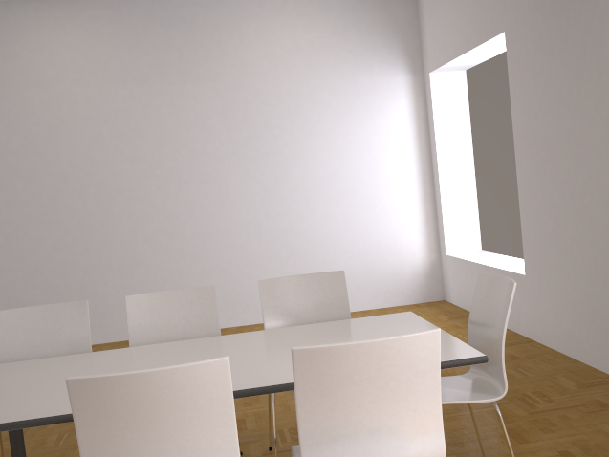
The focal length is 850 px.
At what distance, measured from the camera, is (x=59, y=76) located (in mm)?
8711

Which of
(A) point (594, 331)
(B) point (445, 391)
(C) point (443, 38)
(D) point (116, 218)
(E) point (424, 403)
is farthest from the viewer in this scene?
(D) point (116, 218)

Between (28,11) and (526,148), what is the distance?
5.20 metres

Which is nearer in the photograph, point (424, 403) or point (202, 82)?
point (424, 403)

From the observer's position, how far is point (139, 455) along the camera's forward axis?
2.60 m

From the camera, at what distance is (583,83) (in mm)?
5291

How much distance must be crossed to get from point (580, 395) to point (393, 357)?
9.14 feet

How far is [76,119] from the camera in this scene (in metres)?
8.75

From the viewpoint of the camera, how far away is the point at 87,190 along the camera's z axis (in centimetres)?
879

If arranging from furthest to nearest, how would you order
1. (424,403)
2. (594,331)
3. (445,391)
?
1. (594,331)
2. (445,391)
3. (424,403)

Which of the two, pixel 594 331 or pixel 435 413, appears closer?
pixel 435 413

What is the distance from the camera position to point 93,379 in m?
2.50

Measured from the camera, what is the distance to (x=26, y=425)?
2.92 meters

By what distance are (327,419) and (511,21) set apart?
4607 millimetres

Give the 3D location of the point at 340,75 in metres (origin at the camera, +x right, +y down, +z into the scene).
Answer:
(0.39, -1.63, 9.02)

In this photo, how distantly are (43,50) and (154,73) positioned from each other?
1088 mm

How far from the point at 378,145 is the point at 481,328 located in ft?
17.9

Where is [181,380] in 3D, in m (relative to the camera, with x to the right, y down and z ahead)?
(-0.36, 0.45, 2.53)

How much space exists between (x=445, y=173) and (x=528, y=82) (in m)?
2.79

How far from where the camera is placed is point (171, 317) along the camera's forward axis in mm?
4547

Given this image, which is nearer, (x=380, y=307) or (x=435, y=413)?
(x=435, y=413)

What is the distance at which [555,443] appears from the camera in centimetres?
416

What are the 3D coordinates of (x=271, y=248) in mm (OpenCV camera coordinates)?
(-339, 208, 9014)
